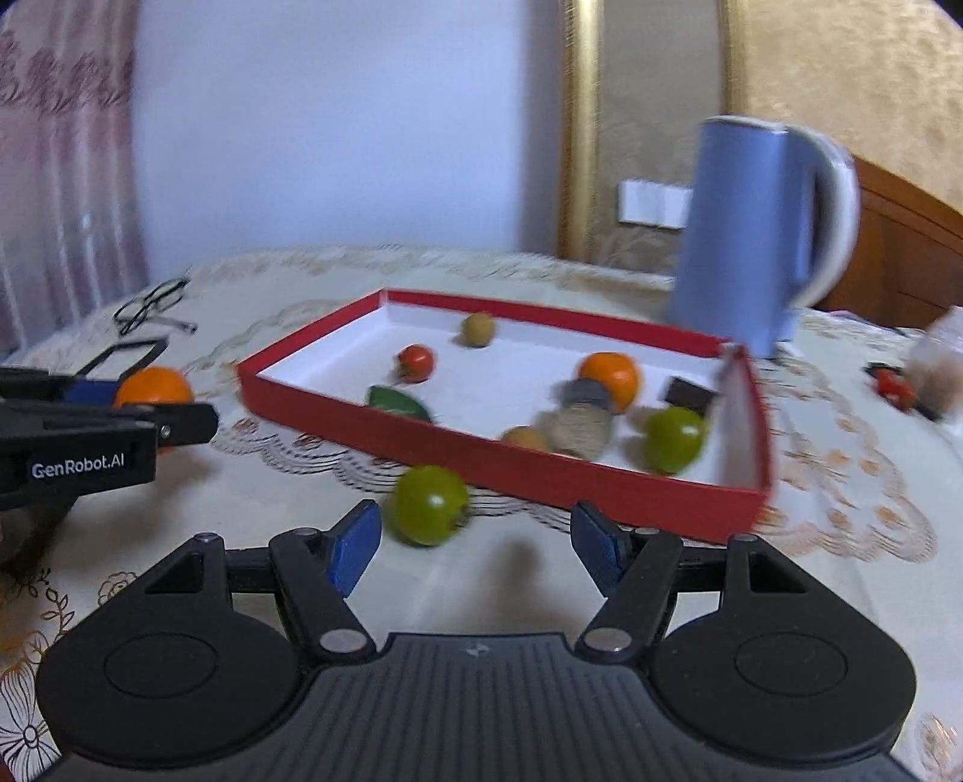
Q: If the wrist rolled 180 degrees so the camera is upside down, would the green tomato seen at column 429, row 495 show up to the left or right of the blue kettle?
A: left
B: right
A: B: right
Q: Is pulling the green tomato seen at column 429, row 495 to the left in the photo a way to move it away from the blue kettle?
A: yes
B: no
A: A: yes
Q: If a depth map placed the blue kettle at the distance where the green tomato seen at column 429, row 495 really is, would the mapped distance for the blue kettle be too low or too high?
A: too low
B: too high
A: A: too low
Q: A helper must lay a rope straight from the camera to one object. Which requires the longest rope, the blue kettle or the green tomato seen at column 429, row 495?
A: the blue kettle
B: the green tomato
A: A: the blue kettle
